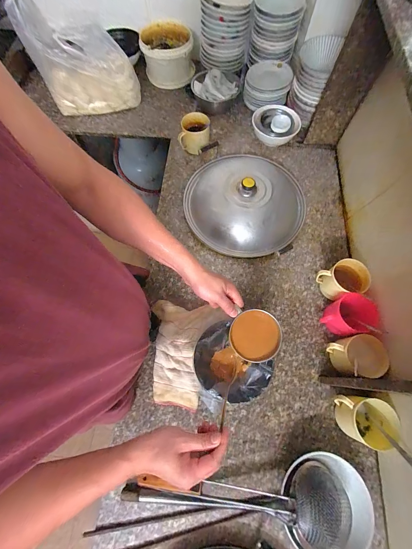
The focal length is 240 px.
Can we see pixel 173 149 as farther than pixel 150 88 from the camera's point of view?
No

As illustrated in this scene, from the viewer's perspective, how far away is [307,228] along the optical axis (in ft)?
2.590

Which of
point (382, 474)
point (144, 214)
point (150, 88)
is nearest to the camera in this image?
point (144, 214)

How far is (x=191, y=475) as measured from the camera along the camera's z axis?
340 mm

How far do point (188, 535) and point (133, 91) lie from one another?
4.506ft

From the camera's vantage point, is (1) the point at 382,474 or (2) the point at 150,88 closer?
(1) the point at 382,474

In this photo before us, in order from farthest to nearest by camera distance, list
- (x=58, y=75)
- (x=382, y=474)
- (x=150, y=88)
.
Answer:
1. (x=150, y=88)
2. (x=58, y=75)
3. (x=382, y=474)

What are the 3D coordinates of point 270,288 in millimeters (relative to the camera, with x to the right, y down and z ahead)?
(190, 42, 711)

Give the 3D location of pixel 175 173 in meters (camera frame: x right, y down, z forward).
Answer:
(-0.114, -0.373, 0.897)

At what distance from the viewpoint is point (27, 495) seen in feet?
1.025

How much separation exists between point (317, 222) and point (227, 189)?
324 millimetres

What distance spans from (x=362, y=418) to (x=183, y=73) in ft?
4.358

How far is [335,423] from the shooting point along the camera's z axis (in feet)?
1.930

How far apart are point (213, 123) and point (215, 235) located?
1.843 ft

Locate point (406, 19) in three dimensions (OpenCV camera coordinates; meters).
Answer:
(0.357, -0.454, 0.427)

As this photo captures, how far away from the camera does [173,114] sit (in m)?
1.012

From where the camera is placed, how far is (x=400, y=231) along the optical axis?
63.9cm

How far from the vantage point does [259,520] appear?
0.519m

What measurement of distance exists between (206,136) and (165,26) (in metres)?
0.621

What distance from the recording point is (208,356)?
58.0 cm

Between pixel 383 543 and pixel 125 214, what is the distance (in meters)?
0.859

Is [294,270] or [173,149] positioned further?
[173,149]

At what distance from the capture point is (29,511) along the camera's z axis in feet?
0.988
